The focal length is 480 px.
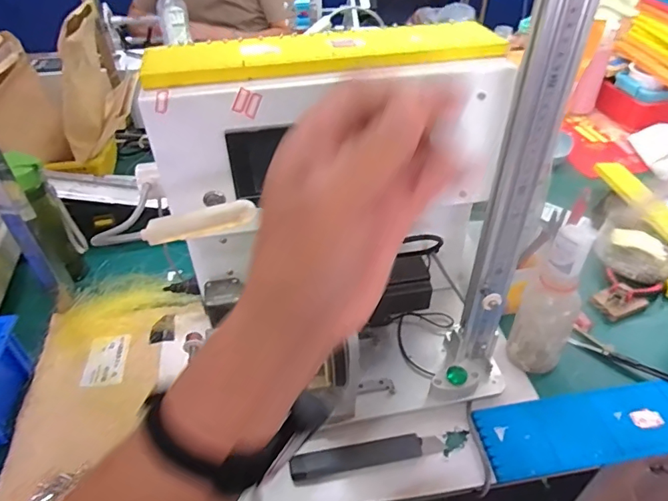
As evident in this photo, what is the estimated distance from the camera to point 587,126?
1109 millimetres

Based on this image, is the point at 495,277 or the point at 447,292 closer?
the point at 495,277

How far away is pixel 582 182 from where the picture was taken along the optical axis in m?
0.96

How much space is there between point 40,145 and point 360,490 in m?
0.83

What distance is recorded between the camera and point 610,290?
676mm

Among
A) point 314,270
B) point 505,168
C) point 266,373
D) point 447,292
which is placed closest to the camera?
point 314,270

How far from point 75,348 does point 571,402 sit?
64.8 centimetres

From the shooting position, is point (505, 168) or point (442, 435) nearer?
point (505, 168)

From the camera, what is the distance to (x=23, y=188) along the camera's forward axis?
673 mm

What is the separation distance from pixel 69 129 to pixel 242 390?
0.87m

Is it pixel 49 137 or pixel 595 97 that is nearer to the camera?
pixel 49 137

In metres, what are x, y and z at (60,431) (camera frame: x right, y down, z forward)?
(-0.325, 0.215, 0.574)

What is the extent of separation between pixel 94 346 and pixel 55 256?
18.2cm

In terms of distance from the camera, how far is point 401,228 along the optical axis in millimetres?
251

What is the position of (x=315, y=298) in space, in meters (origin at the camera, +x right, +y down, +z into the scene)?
(-0.008, 0.021, 0.208)

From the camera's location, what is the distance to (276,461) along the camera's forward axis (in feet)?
1.03

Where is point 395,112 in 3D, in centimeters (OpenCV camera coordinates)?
(2.9, -6.4, 22.2)

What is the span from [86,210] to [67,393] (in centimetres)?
34.1

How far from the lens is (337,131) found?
0.22m

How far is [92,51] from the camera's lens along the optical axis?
86.9 centimetres

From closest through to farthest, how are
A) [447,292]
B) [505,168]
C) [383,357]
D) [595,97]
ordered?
[505,168]
[383,357]
[447,292]
[595,97]

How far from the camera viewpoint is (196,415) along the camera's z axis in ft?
0.78

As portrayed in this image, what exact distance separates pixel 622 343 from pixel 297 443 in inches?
20.83
